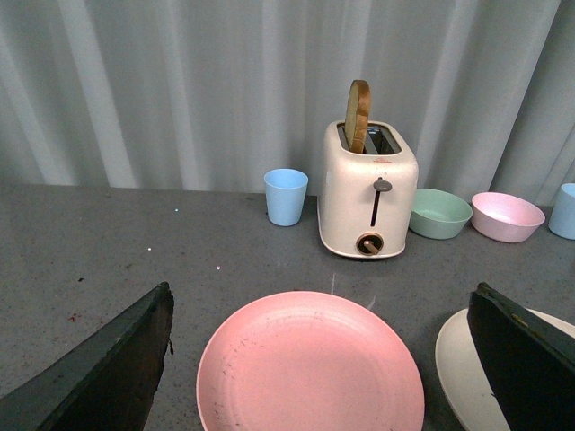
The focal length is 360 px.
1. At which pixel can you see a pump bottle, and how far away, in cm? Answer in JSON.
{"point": null, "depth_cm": null}
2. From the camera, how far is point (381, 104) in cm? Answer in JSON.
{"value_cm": 66.4}
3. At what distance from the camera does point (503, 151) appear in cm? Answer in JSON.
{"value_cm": 69.4}
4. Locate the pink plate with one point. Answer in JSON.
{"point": [310, 364]}
